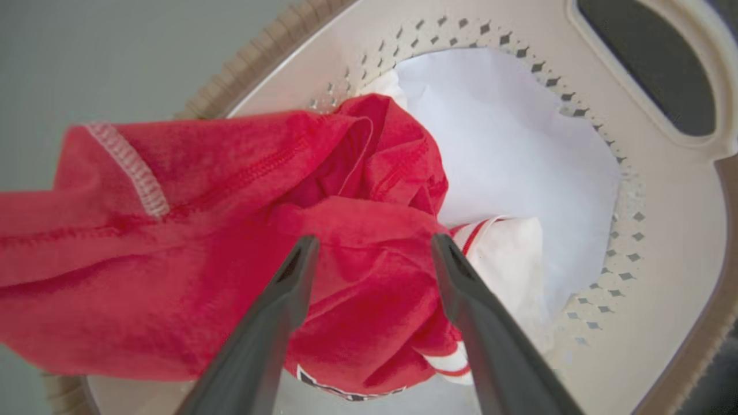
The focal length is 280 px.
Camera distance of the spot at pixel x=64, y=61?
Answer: About 23.9 cm
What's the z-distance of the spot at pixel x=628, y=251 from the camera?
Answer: About 16.7 cm
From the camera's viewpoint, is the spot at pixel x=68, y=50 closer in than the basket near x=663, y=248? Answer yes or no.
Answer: No
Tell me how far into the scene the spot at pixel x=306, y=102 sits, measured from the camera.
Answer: About 15.6 cm
